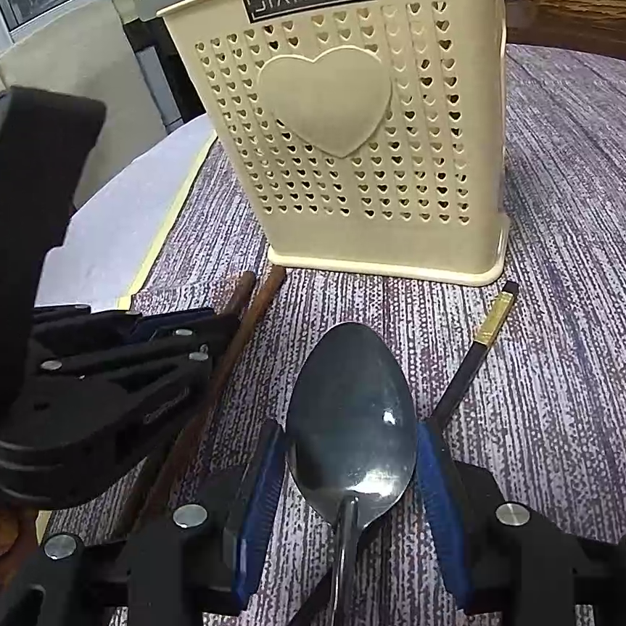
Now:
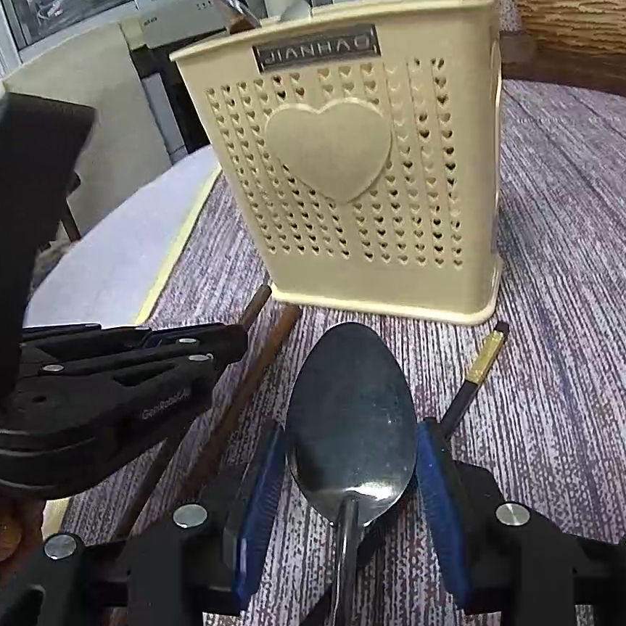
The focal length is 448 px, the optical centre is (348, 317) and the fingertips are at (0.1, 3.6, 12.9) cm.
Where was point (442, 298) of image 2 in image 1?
[448, 257]
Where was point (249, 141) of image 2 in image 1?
[241, 95]
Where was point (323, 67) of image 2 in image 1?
[317, 14]
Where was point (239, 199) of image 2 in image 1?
[232, 159]
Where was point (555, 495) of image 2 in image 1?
[571, 464]
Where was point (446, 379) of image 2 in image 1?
[454, 342]
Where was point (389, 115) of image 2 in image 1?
[389, 62]
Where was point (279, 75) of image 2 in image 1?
[271, 24]
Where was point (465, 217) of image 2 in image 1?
[471, 170]
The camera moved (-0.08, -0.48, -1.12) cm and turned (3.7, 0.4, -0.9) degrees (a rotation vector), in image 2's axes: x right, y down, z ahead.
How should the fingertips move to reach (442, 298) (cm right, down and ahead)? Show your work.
Same point in image 1: (448, 257)
Lens distortion: too large to triangulate
Depth ≈ 21.7 cm
Right of the camera = (x − centre x) × depth / focal length = (442 − 348) × 21.7 / 448 = 4.6 cm
Down from the camera = (y − centre y) × depth / focal length = (298 − 317) × 21.7 / 448 = -0.9 cm
From the fingertips = (right, down, depth) − fingertips = (4.6, -0.9, 21.7) − (0.1, 3.6, 12.9) = (4.5, -4.5, 8.8) cm
Would the fingertips close on that exact spot? no
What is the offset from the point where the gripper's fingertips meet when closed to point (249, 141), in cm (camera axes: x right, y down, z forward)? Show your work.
Same point in image 1: (241, 95)
Lens distortion: too large to triangulate
Depth ≈ 18.7 cm
Right of the camera ≈ -4.5 cm
Down from the camera ≈ -7.9 cm
From the fingertips = (right, down, depth) − fingertips = (-4.5, -7.9, 18.7) − (0.1, 3.6, 12.9) = (-4.6, -11.5, 5.8) cm
Would the fingertips close on that exact spot? no
